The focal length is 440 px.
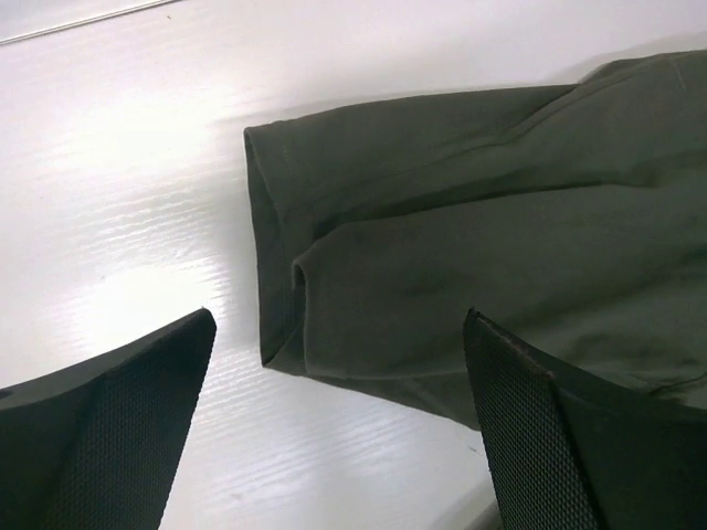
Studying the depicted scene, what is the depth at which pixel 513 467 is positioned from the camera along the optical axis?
10.1 centimetres

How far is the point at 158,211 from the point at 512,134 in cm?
19.0

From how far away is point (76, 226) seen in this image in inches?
8.60

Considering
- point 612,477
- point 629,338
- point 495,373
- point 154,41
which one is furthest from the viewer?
point 629,338

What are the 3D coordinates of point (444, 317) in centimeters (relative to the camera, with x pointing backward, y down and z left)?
(-23.6, 2.6, -4.9)

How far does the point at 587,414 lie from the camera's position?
70 millimetres

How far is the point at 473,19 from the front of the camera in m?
0.232

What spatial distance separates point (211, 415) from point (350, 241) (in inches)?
4.85

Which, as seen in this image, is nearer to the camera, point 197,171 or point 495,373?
point 495,373

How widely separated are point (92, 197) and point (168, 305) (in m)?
0.066

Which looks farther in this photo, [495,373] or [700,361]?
[700,361]

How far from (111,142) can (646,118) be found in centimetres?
28.3

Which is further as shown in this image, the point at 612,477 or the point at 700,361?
the point at 700,361

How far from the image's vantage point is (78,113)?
0.697ft

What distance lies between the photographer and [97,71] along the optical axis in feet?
0.693

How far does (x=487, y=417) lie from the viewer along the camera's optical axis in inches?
4.73

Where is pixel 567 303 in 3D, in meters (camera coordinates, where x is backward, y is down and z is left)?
(-0.245, 0.019, -0.121)

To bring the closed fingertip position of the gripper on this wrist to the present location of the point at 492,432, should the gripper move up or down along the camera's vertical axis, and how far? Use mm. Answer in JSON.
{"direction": "down", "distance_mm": 27}

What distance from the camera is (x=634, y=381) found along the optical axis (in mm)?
255

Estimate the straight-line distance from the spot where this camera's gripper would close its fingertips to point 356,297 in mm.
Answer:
77

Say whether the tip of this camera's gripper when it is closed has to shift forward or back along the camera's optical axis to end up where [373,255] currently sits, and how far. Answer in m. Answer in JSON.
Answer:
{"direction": "forward", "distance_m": 0.078}

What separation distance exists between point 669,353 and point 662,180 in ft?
0.332

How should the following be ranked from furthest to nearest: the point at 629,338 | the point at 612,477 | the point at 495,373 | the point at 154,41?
the point at 629,338, the point at 154,41, the point at 495,373, the point at 612,477

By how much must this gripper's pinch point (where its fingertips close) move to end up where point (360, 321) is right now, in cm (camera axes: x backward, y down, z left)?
(-7.7, 1.1, -1.0)

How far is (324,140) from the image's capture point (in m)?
0.225

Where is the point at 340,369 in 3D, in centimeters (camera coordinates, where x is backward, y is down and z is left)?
(-22.4, 5.2, 0.7)

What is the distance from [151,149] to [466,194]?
0.167 metres
